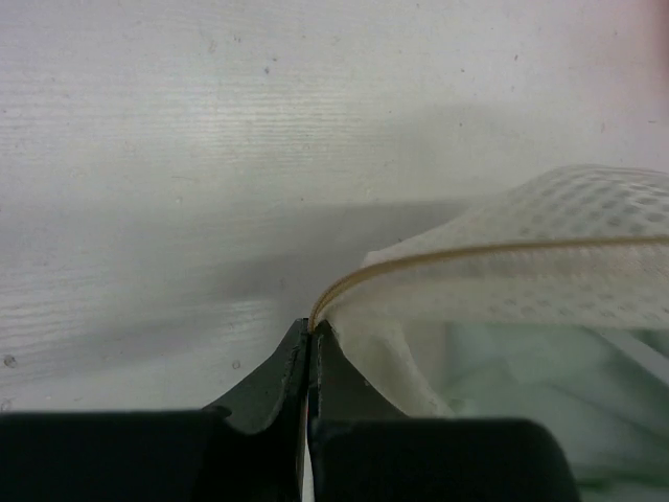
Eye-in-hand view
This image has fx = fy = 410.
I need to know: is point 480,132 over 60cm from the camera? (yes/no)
no
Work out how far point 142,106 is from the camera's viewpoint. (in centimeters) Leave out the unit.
16.9
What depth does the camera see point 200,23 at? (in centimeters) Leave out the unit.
17.3
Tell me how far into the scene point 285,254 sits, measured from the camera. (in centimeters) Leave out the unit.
20.7
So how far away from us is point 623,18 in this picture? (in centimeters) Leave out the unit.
29.0
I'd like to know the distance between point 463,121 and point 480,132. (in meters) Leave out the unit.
0.015
